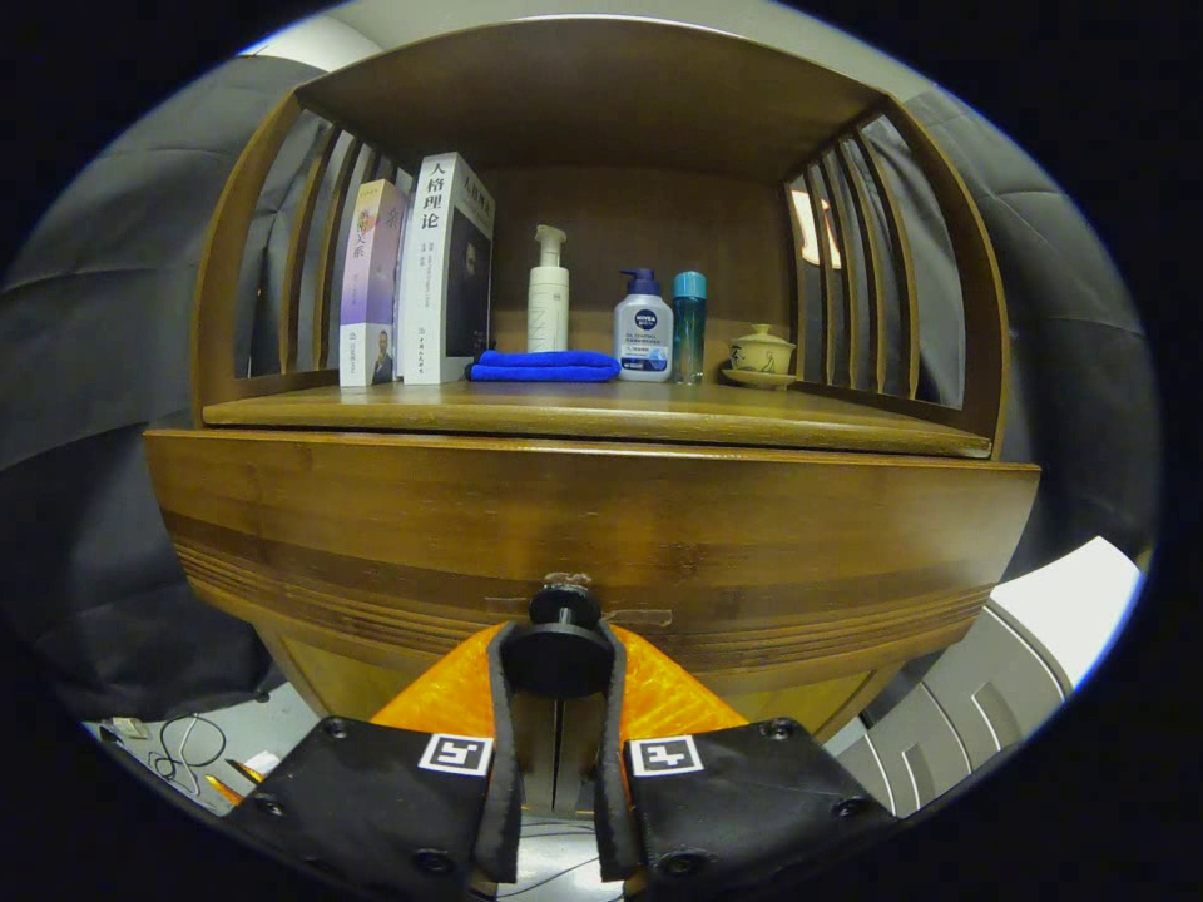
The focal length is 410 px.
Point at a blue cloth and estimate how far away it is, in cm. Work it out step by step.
Pixel: (549, 365)
Edge pixels: (471, 366), (619, 366)
Span in the image = 619 - 471 = 148 px
Real span ~ 13.3 cm
Distance = focal length * real span / span in the image = 410 * 13.3 / 148 = 36.8 cm
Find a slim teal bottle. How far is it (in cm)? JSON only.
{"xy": [688, 283], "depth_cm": 38.2}
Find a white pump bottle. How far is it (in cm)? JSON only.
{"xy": [549, 277], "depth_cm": 38.4}
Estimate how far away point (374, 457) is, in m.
0.162
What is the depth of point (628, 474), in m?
0.155
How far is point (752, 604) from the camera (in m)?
0.164
